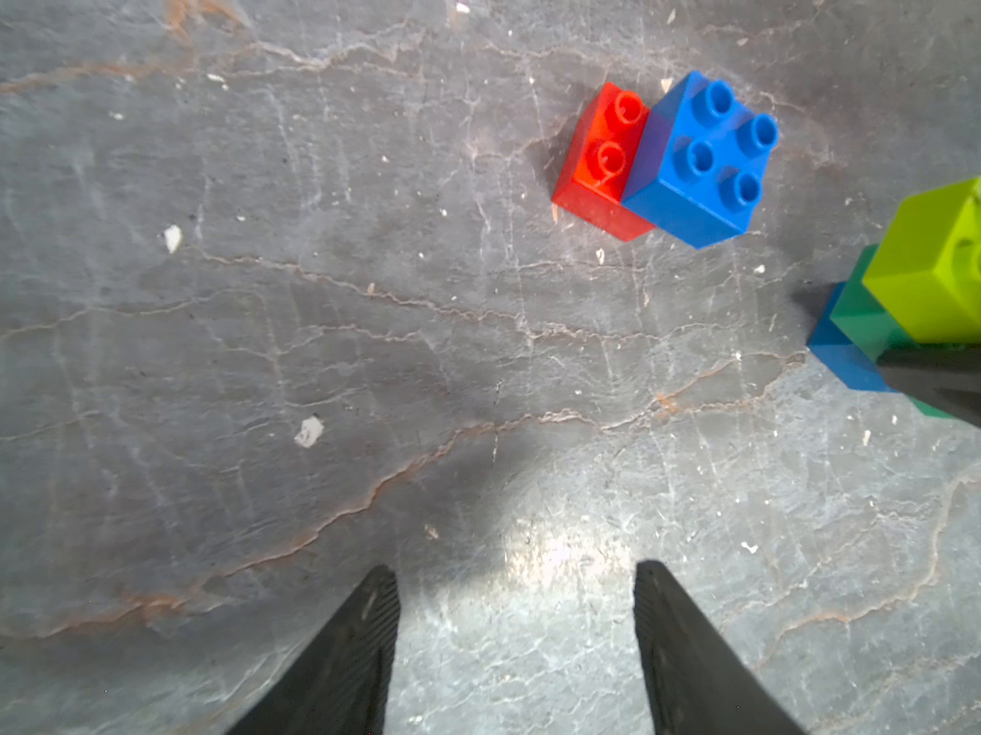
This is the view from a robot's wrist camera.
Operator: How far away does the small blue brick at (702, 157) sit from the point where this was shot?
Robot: 10.9cm.
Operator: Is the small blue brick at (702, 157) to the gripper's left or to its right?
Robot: Right.
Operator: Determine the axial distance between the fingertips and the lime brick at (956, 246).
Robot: 5.2cm.
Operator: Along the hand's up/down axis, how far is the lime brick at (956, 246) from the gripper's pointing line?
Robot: 6.2cm up.
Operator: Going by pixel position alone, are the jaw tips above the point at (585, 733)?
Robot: Yes.
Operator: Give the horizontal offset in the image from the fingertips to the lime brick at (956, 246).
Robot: 12.3cm to the right.
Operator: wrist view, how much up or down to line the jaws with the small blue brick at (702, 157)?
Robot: 8.3cm up.
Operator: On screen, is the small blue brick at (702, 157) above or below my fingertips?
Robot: Above.
